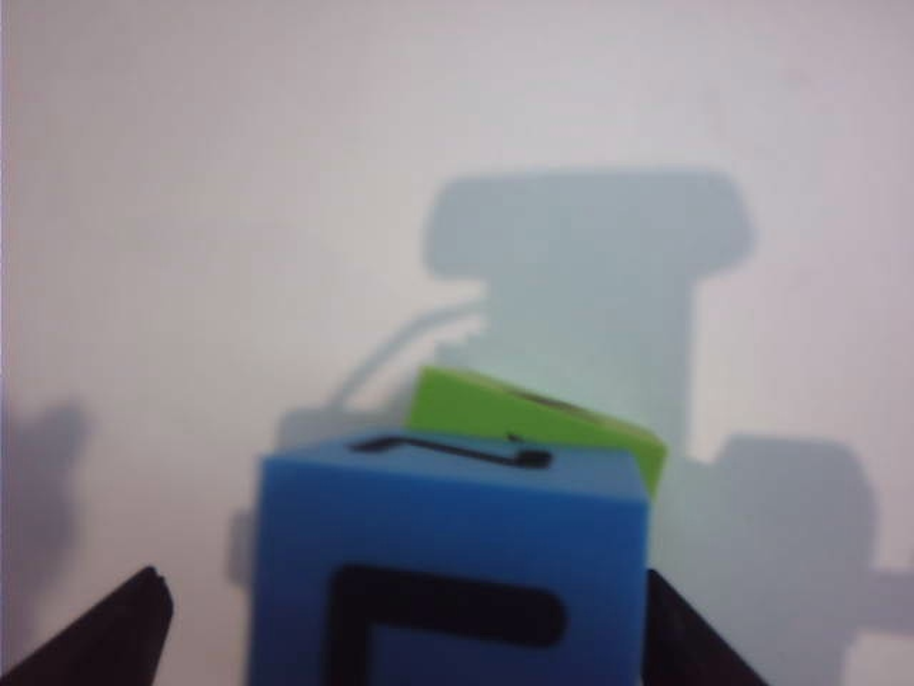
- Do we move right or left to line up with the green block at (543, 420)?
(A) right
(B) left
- (A) right
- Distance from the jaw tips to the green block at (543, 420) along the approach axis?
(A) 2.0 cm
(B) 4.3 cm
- (B) 4.3 cm
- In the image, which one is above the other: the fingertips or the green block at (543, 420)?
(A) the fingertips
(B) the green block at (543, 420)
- (B) the green block at (543, 420)
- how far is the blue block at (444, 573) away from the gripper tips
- 1.7 cm
